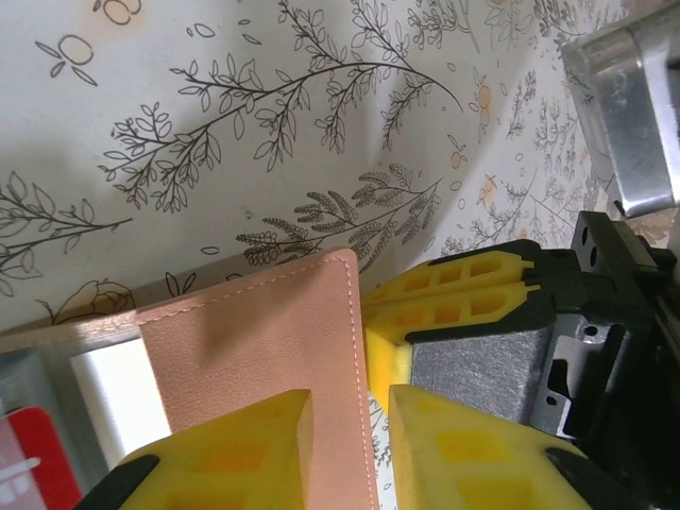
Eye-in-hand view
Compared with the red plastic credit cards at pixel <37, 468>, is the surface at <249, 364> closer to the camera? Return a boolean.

False

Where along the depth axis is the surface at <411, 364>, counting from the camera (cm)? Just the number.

12

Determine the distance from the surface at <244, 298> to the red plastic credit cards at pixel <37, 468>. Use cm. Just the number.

5

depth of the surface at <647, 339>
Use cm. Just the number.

10

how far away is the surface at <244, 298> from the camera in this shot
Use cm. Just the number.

10

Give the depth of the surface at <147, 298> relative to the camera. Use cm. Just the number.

10

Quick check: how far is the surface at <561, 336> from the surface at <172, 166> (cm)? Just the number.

11

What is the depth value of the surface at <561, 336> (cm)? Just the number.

10

